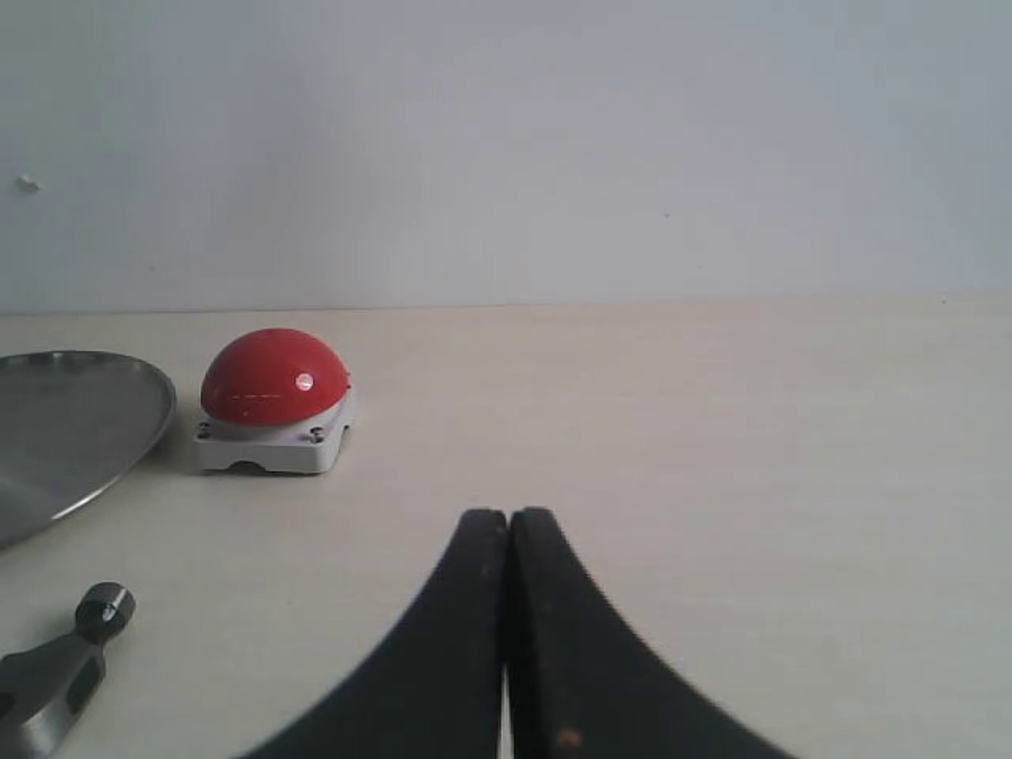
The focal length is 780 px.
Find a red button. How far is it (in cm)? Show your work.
Location: (272, 380)
Edges: (200, 397), (355, 404)
Size in the image = √((355 − 200)² + (404 − 397)²) = 155 px
Real size ≈ 9.5 cm
Depth = focal length × real size ÷ size in the image = 780 × 9.5 ÷ 155 = 47.8 cm
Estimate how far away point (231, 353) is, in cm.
48.8
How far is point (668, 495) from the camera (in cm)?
45.0
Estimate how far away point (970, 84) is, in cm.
58.0
